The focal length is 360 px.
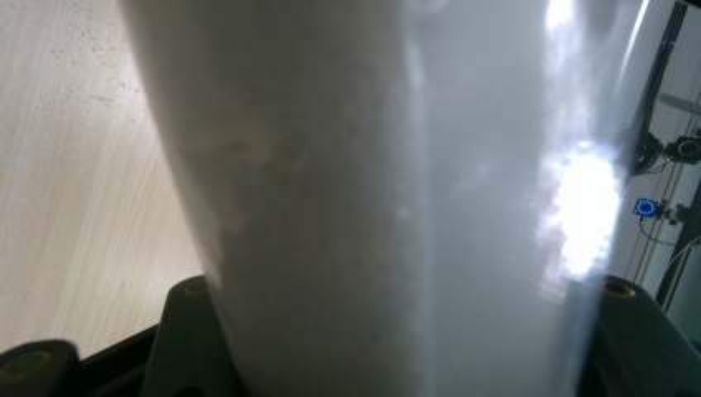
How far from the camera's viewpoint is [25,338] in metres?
0.193

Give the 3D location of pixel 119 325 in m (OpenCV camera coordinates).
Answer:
(-0.188, 0.104, 0.291)

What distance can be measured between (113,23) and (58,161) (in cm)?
7.7

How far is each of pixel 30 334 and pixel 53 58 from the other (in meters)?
0.149

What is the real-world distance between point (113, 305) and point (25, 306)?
9.0 cm

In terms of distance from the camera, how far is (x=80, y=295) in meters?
0.229

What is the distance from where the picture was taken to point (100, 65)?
18.9 cm

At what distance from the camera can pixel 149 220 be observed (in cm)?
29.0

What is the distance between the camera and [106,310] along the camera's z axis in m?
0.267

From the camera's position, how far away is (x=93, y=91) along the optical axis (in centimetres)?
19.0

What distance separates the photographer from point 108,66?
0.196 meters

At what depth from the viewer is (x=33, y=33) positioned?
0.149m

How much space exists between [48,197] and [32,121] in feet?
0.136

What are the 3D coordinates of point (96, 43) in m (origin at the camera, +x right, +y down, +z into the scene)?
(-0.130, -0.079, 0.183)

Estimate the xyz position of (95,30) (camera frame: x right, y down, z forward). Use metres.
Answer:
(-0.128, -0.084, 0.179)

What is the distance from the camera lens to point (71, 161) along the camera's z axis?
189mm

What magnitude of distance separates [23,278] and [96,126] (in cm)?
8.7

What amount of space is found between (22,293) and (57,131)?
8.5 cm
